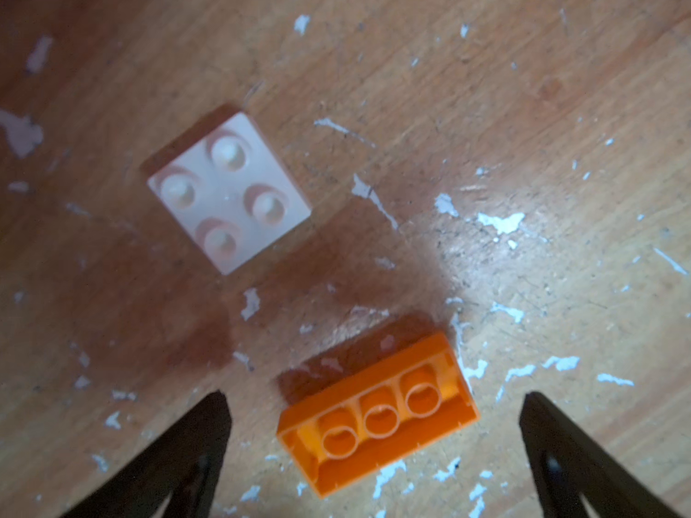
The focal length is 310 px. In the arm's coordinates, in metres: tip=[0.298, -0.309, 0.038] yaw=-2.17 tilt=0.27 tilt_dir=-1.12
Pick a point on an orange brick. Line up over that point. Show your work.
Orange brick: at (376, 417)
Where the gripper would land: (369, 381)
Offset right in the picture ≈ 0.002 m
Offset up in the picture ≈ -0.014 m
Picture right, in the arm's axes = (cos(yaw), sin(yaw)) = (cos(-2.17), sin(-2.17)) = (-0.564, -0.826)
Picture up, in the arm's axes = (-sin(yaw), cos(yaw)) = (0.826, -0.564)
Move = offset right × picture right + offset up × picture up = 0.002 × (-0.564, -0.826) + (-0.014) × (0.826, -0.564) = (-0.013, 0.006) m
Target = tip + move = (0.298, -0.309) + (-0.013, 0.006) = (0.285, -0.303) m
Length of the move = √((-0.013)² + 0.006²) = 0.014 m
Lined up to begin with (within 0.02 m)? 0.014 < 0.02, so yes
